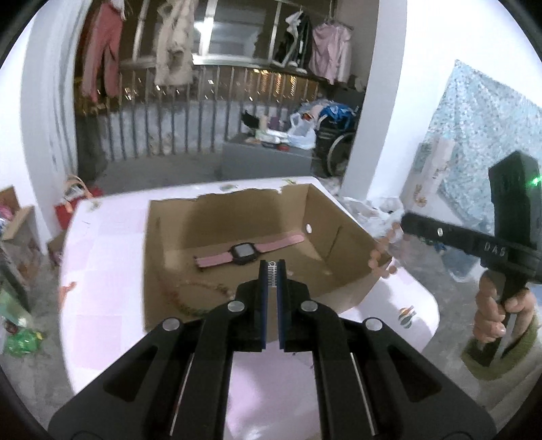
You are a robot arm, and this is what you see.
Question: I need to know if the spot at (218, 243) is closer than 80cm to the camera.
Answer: yes

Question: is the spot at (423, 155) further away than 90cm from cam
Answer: yes

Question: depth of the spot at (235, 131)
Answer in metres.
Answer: 2.250m

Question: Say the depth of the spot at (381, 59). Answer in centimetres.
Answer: 99.5cm

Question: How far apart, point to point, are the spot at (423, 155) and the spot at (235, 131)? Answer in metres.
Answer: 1.966m

